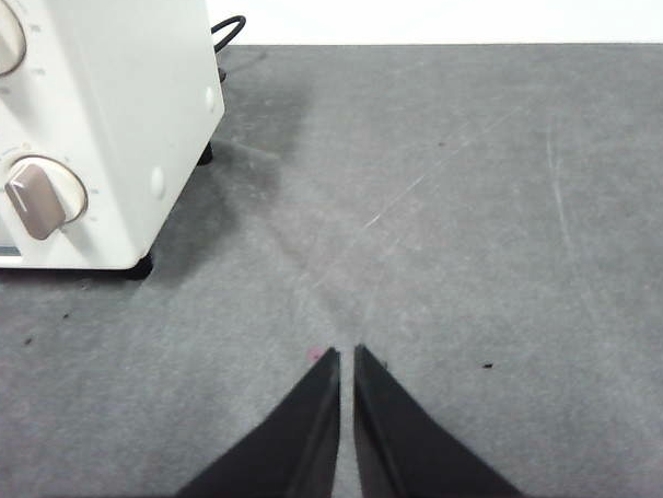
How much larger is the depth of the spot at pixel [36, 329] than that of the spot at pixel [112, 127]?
about 4.0 centimetres
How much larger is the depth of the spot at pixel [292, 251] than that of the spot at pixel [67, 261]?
about 5.3 centimetres
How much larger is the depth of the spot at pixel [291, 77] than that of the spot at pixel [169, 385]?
about 32.2 centimetres
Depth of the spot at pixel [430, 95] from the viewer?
about 52.1 centimetres
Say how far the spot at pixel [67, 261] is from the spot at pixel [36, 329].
about 4.3 centimetres
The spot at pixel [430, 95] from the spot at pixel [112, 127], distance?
about 36.7 centimetres
